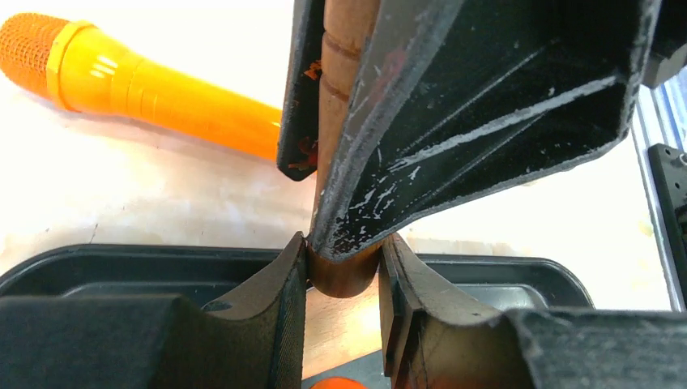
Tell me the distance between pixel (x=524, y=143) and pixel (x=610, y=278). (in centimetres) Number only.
27.6
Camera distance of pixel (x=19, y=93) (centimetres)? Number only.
20.3
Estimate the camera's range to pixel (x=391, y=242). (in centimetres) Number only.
12.9
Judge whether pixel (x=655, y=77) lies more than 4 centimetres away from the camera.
Yes
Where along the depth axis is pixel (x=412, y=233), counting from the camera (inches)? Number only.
9.7
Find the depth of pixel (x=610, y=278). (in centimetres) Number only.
28.9
